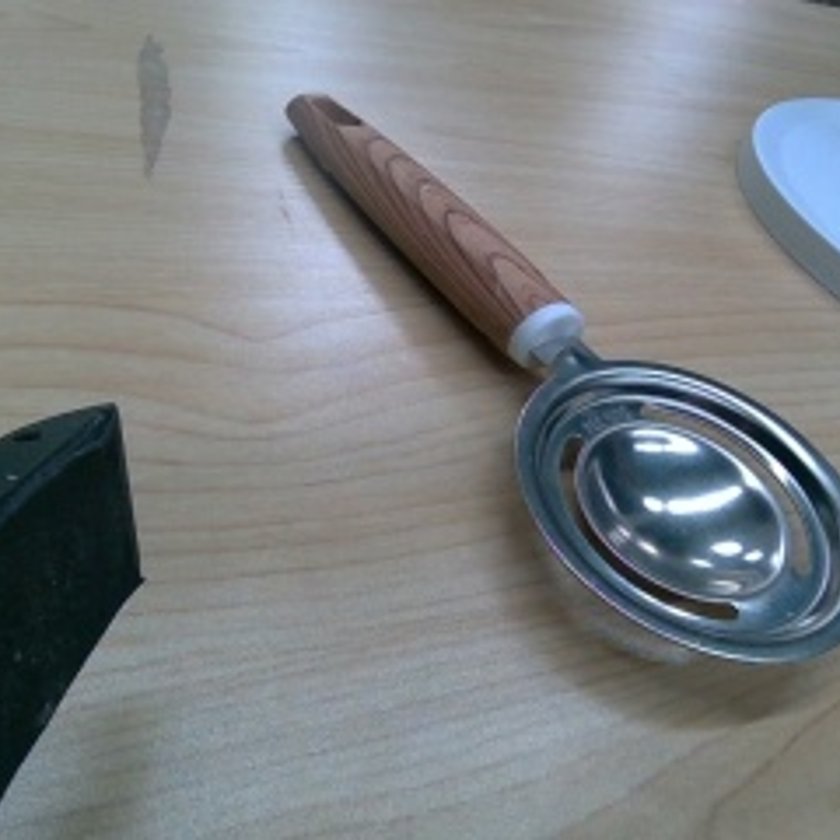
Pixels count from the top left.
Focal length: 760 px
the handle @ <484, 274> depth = 0.18 meters
